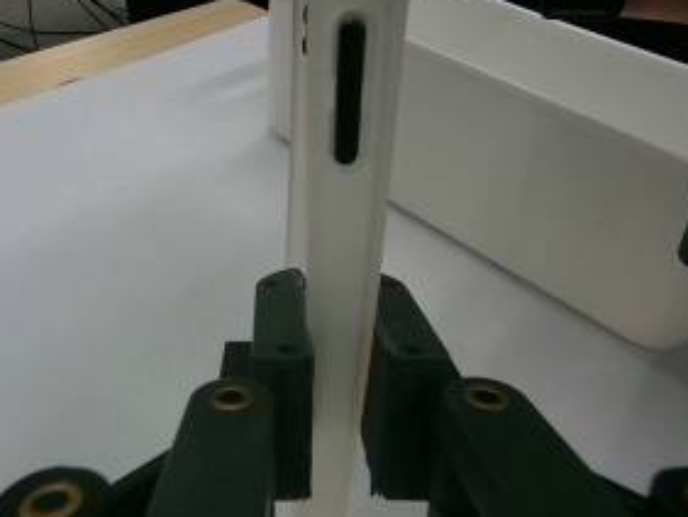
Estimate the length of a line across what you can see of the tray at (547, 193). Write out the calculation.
Actual size ≈ 13.0 cm
Edges: (528, 278), (612, 42)
Apparent size = sqrt((612 - 528)^2 + (278 - 42)^2) = 251 px
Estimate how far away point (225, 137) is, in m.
0.352
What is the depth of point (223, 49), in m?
0.446
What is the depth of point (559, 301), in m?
0.277
